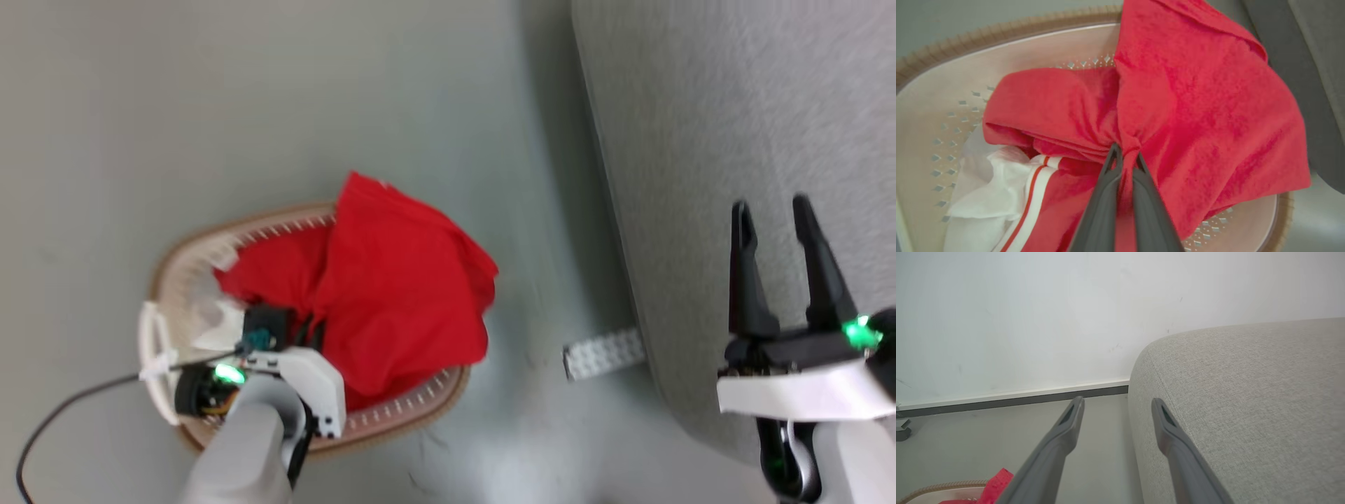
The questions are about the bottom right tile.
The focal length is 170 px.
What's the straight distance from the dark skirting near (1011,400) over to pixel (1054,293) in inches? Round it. 18 inches
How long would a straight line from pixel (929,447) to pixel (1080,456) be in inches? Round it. 22 inches
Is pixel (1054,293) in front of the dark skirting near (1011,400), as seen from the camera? Yes
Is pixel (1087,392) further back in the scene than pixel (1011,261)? Yes
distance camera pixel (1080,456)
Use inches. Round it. 20 inches
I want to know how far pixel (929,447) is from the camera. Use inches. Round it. 23 inches
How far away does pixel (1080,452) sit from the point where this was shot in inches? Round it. 21 inches
